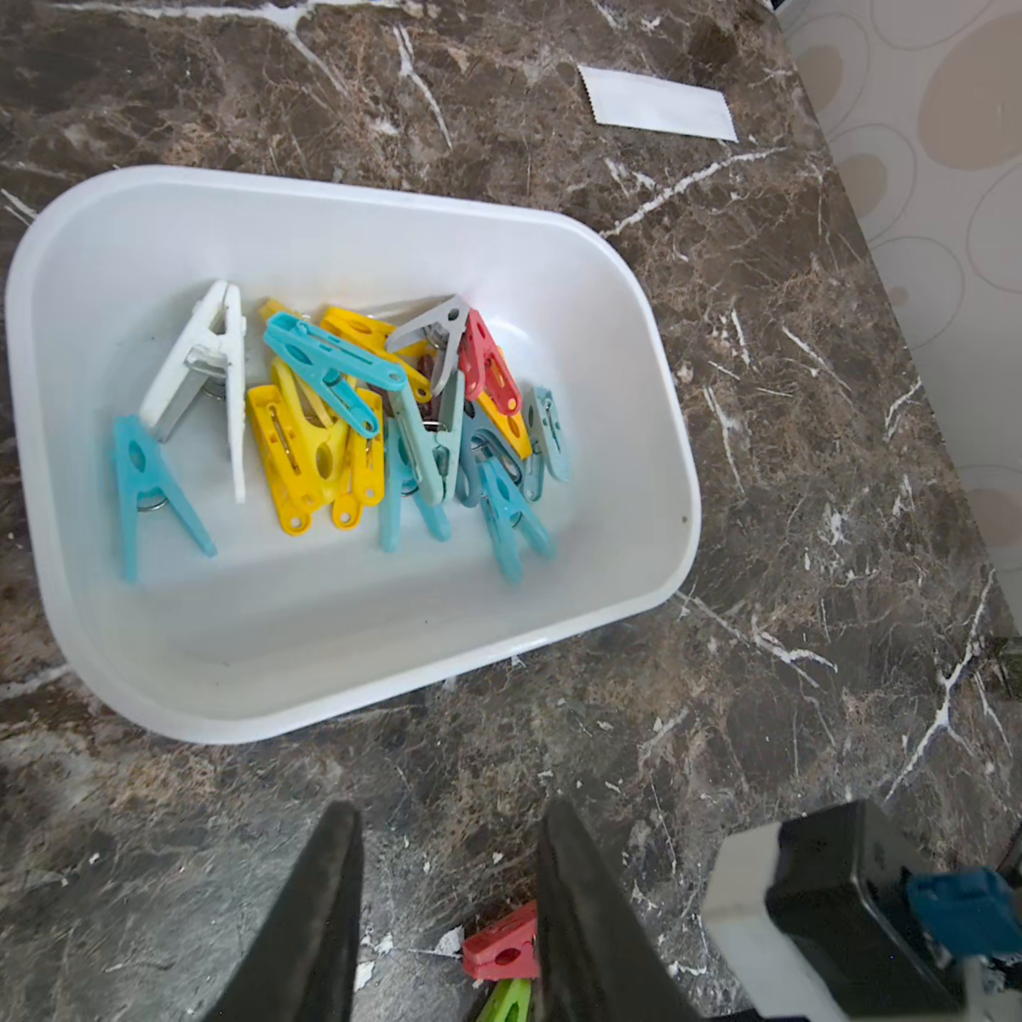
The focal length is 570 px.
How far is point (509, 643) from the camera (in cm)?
19.5
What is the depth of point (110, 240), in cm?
17.8
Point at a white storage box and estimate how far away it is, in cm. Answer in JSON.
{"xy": [254, 640], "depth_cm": 21.7}
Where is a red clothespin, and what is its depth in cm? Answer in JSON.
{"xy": [497, 952], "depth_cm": 23.3}
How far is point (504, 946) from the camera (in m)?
0.228
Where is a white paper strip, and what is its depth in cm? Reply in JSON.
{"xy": [634, 100], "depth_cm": 40.1}
